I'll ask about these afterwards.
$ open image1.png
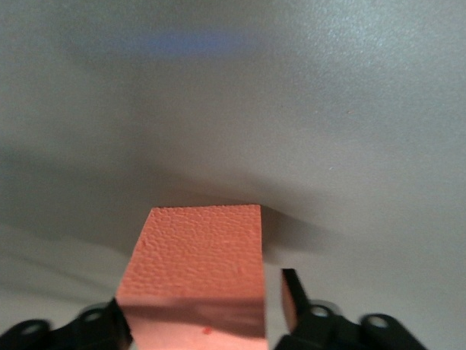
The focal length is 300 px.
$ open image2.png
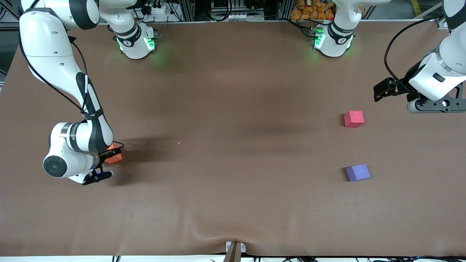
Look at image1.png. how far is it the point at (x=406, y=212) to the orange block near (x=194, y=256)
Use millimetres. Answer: I get 115 mm.
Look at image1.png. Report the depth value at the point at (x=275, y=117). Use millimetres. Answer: It's about 136 mm away.
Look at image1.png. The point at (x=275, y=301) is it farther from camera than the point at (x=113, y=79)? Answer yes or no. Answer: Yes.
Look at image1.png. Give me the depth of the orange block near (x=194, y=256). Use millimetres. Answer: Somewhere near 128 mm.
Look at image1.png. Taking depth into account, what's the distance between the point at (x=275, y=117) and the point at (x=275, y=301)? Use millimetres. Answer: ~123 mm
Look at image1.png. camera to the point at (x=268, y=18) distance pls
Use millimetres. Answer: 117 mm, roughly.
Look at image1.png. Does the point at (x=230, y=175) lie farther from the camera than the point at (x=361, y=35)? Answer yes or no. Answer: Yes.
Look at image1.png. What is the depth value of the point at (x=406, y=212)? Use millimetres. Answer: The camera is 157 mm from the point at (x=406, y=212).
